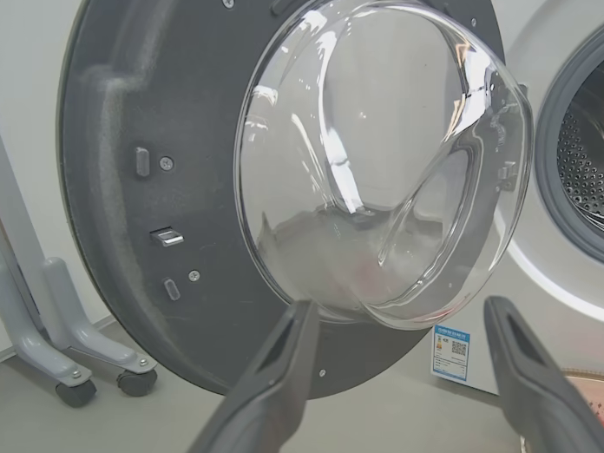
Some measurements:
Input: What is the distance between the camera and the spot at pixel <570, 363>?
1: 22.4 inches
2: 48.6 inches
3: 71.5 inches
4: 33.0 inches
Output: 1
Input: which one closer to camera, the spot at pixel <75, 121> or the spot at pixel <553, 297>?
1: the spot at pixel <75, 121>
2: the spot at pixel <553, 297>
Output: 1
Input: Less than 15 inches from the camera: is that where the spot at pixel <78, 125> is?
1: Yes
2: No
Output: 1
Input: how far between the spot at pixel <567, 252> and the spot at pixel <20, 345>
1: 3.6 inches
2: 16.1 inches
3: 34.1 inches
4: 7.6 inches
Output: 3
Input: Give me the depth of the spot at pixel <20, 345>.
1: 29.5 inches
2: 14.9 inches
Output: 1
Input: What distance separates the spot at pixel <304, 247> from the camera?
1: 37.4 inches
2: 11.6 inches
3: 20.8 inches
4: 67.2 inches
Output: 2
